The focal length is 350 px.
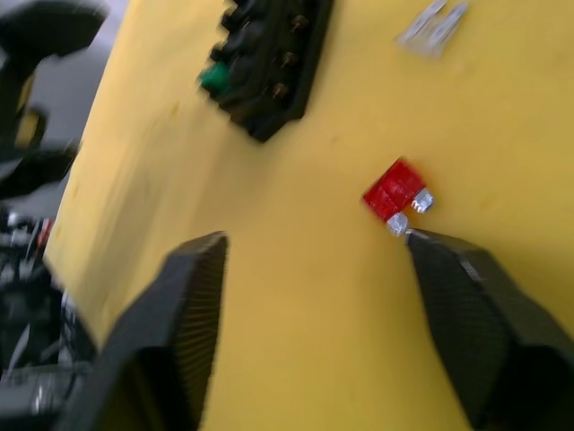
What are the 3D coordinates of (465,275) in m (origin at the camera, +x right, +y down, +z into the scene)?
(0.037, 0.013, 0.071)

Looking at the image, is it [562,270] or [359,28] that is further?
[359,28]

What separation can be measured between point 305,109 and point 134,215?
0.178 metres

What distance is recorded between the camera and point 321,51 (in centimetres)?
15.7

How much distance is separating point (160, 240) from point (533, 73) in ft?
0.671

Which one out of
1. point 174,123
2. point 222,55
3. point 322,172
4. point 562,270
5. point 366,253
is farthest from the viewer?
point 174,123

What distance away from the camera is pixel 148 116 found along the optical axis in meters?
0.314

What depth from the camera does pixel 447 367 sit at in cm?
7.6

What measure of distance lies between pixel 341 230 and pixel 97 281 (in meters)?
0.252

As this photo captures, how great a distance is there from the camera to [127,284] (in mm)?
242

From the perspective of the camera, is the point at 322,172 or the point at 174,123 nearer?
the point at 322,172

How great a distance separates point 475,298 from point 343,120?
0.087 m

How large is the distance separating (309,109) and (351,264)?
0.073 meters

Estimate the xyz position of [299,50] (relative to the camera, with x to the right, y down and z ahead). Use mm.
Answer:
(7, -76, 162)

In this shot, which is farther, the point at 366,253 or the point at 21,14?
the point at 21,14

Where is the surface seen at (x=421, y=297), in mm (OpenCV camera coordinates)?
(35, 21, 89)

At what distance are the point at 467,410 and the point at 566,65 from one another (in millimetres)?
82

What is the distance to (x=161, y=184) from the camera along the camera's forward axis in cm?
24.7

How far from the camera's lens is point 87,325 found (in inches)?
11.15

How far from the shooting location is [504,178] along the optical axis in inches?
3.39

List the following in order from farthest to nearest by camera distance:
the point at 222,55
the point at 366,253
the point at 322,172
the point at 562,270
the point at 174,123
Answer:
the point at 174,123
the point at 222,55
the point at 322,172
the point at 366,253
the point at 562,270

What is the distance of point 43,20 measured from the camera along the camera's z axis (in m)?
0.170

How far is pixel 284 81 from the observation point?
0.159 metres
